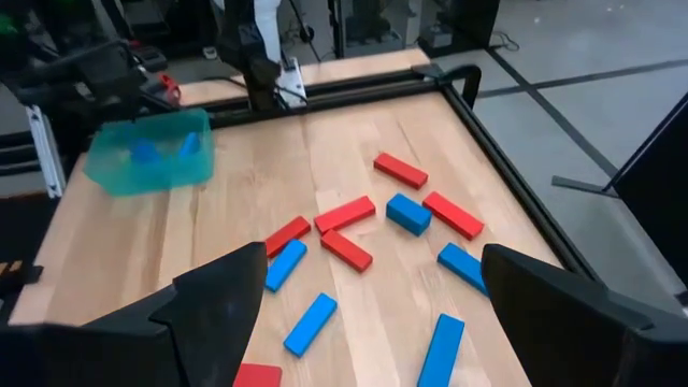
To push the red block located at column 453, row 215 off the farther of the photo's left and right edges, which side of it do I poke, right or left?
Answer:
Right
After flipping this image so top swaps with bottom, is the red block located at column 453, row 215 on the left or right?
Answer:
Right
